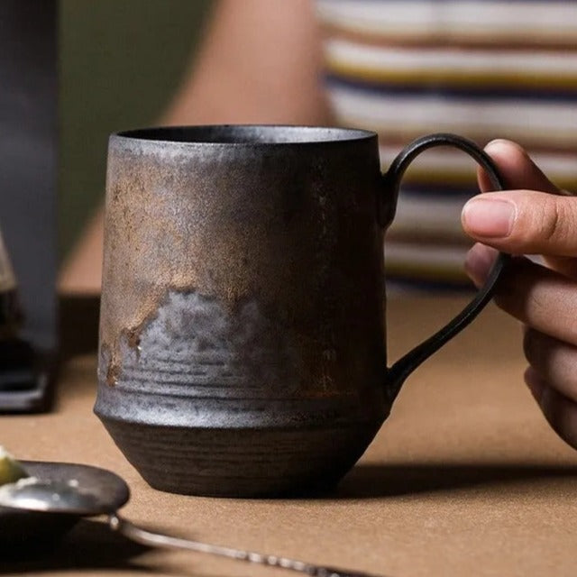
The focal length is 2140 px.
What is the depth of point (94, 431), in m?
0.710
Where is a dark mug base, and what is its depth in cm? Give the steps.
Pixel: (242, 457)
Edge pixels: (120, 449), (355, 460)
Span in pixels = sqrt((355 - 120)**2 + (460 - 449)**2) = 235 px
Physical span ~ 6.7 cm
Depth = focal length * physical span / span in pixels = 2140 * 6.7 / 235 = 61.0 cm
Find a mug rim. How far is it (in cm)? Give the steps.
Pixel: (246, 134)
Edge pixels: (111, 134), (376, 134)
Span in pixels = 376 - 111 = 265 px
Physical span ~ 8.0 cm
Depth = focal length * physical span / span in pixels = 2140 * 8.0 / 265 = 64.6 cm
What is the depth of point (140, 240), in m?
0.600
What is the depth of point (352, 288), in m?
0.604
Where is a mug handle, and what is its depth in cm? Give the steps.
Pixel: (389, 216)
Edge pixels: (392, 398), (441, 133)
Span in pixels = sqrt((441 - 392)**2 + (398 - 133)**2) = 269 px
Physical span ~ 7.8 cm
Depth = focal length * physical span / span in pixels = 2140 * 7.8 / 269 = 62.1 cm
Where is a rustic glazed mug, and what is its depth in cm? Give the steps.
Pixel: (250, 302)
Edge pixels: (217, 493), (282, 129)
Span in pixels = sqrt((282 - 217)**2 + (493 - 129)**2) = 370 px
Physical span ~ 10.3 cm
Depth = focal length * physical span / span in pixels = 2140 * 10.3 / 370 = 59.6 cm
